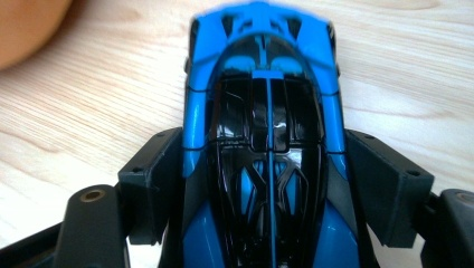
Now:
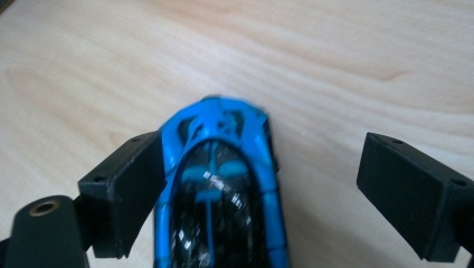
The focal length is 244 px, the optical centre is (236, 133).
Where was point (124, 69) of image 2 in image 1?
out of view
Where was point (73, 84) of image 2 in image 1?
out of view
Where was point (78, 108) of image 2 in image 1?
out of view
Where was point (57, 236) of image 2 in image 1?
on the gripper
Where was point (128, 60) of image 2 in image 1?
out of view
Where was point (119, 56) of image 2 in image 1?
out of view
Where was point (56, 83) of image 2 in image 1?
out of view
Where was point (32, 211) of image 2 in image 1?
on the gripper
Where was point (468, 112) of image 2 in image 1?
out of view
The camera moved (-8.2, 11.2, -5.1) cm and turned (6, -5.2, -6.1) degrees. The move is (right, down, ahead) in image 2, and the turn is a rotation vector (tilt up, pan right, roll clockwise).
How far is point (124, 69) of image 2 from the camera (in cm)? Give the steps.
Match in image 1: out of view, so can't triangulate
Depth ≈ 18.8 cm
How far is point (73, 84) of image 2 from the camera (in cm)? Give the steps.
Match in image 1: out of view, so can't triangulate
Depth ≈ 19.0 cm
